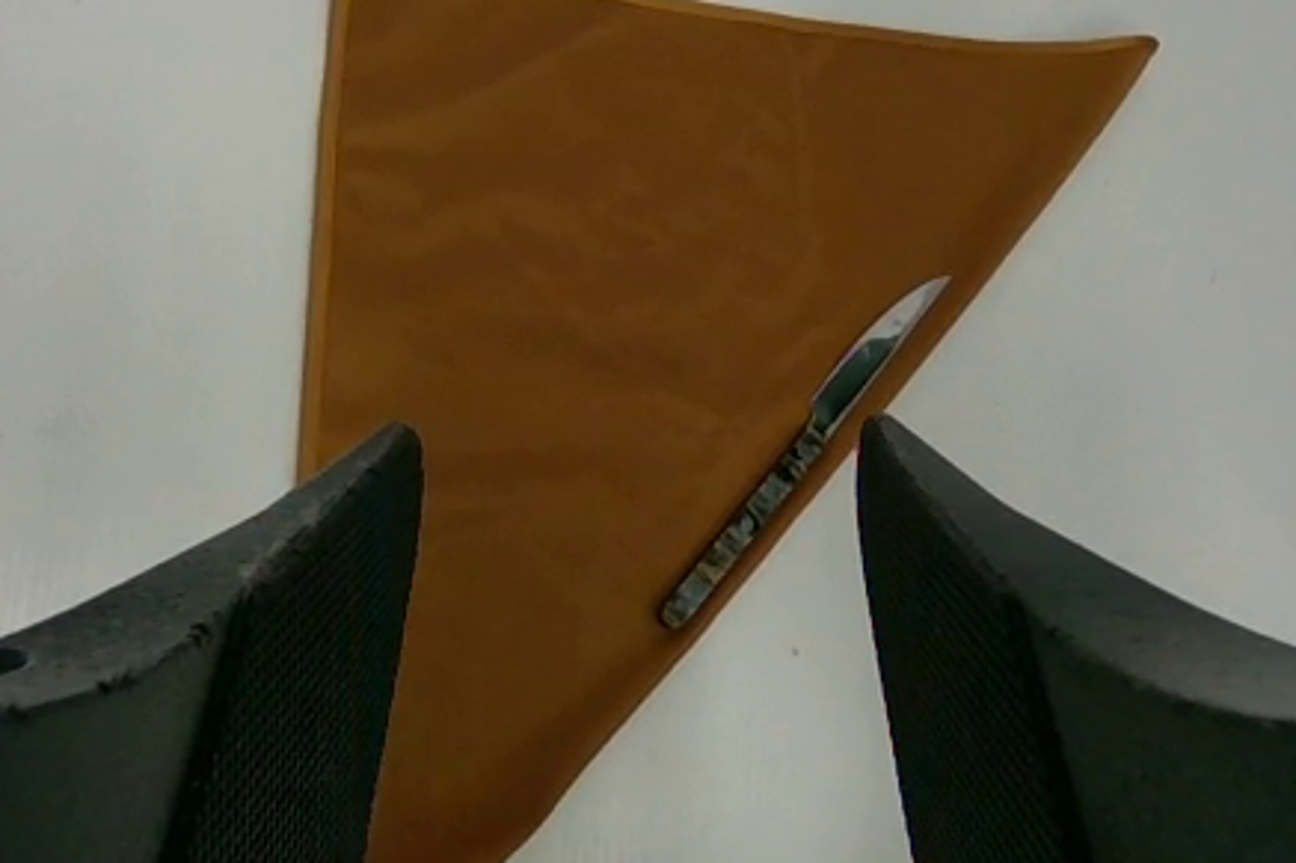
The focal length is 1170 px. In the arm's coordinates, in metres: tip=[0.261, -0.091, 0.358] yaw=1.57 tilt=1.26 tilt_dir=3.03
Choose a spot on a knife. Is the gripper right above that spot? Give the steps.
Knife: pixel (873, 351)
Where the gripper would land: (347, 631)
Offset right in the picture ≈ 0.243 m
Offset up in the picture ≈ 0.138 m
Picture right, in the arm's axes = (cos(yaw), sin(yaw)) = (cos(1.57), sin(1.57)) = (0.001, 1.000)
Picture up, in the arm's axes = (-sin(yaw), cos(yaw)) = (-1.000, 0.001)
Move = offset right · picture right + offset up · picture up = 0.243 · (0.001, 1.000) + 0.138 · (-1.000, 0.001) = (-0.138, 0.243) m
Target = tip + move = (0.261, -0.091) + (-0.138, 0.243) = (0.123, 0.152) m
Length of the move = √((-0.138)² + 0.243²) = 0.279 m
Lined up (within 0.02 m)? 0.279 ≥ 0.02, so no
